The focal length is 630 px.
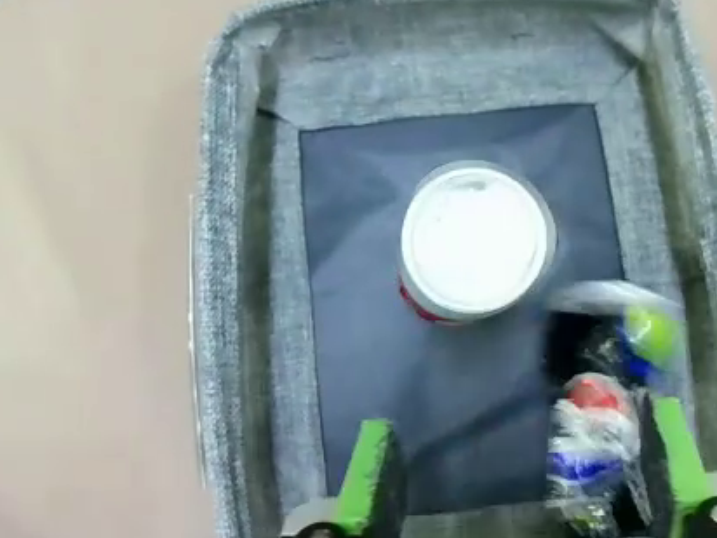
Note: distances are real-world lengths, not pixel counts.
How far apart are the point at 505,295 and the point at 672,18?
0.551ft

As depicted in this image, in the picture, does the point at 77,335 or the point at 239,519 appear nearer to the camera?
the point at 239,519

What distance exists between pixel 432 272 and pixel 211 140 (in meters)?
0.12

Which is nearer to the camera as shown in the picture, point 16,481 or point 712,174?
point 712,174

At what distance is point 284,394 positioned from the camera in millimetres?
305

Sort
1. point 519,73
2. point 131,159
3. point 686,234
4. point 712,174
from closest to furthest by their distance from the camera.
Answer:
1. point 712,174
2. point 686,234
3. point 519,73
4. point 131,159

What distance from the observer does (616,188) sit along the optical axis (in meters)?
0.30

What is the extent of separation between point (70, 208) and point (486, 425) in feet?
0.88

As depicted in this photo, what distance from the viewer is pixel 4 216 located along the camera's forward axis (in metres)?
0.36

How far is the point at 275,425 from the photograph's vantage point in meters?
0.30

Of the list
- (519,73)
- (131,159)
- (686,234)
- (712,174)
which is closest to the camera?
(712,174)

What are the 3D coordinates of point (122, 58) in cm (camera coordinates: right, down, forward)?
(-15.3, -13.4, 37.2)

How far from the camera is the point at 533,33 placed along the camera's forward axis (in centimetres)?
30.1

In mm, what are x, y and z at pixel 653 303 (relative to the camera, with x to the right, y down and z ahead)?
(143, 17, 283)

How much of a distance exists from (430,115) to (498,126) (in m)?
0.04

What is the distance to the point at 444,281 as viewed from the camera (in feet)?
0.63

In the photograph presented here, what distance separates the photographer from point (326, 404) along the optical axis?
30.4 cm

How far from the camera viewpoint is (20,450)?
0.33m

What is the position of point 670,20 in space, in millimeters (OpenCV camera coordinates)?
(141, -115, 249)

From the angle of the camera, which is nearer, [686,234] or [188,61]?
[686,234]

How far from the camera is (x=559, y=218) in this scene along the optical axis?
30.9cm

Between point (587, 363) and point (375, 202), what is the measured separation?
0.13 meters

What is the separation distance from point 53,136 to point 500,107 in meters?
0.28
